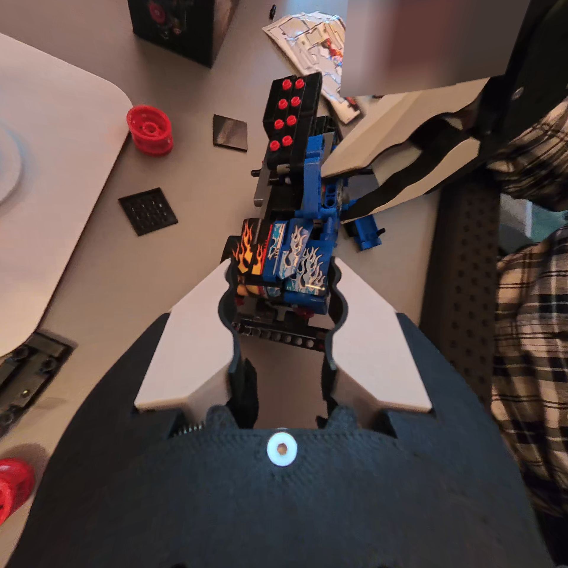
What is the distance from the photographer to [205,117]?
0.744ft

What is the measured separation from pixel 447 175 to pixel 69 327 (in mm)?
284

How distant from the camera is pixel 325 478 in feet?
0.148

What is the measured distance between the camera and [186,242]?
198mm

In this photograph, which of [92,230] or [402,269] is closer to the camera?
[92,230]

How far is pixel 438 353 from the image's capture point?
75mm

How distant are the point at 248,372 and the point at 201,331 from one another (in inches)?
4.83

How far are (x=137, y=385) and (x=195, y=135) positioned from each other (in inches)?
9.02

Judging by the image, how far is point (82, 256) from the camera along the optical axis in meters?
0.170

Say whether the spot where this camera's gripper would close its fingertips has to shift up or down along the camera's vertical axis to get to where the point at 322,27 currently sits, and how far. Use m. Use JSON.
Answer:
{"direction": "up", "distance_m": 0.305}

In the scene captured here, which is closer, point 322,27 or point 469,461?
point 469,461

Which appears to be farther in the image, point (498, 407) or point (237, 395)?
point (498, 407)

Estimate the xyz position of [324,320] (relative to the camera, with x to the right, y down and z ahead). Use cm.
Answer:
(3.9, 3.5, 22.8)

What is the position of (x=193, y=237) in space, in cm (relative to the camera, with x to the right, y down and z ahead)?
(-7.6, -3.9, 20.1)

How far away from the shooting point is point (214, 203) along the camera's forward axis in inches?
8.39

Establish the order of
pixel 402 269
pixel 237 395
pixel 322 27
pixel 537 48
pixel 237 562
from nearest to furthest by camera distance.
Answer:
pixel 237 562 → pixel 237 395 → pixel 537 48 → pixel 402 269 → pixel 322 27

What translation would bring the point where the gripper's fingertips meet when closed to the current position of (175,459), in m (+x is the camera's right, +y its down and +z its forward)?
(-0.022, 0.051, -0.104)

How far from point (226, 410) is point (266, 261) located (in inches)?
3.49

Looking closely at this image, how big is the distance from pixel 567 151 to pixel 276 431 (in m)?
0.447

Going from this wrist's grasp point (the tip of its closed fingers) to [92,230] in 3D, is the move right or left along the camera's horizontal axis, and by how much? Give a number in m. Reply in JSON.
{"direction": "left", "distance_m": 0.142}

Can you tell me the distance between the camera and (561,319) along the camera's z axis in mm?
247

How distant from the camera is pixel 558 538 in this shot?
0.294 metres

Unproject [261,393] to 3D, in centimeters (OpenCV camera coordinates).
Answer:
(-1.9, 8.9, 19.4)

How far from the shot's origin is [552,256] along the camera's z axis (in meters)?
0.282

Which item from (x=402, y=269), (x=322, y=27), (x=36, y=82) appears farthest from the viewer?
(x=322, y=27)

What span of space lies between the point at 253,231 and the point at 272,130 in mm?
62

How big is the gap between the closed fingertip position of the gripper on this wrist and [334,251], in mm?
112
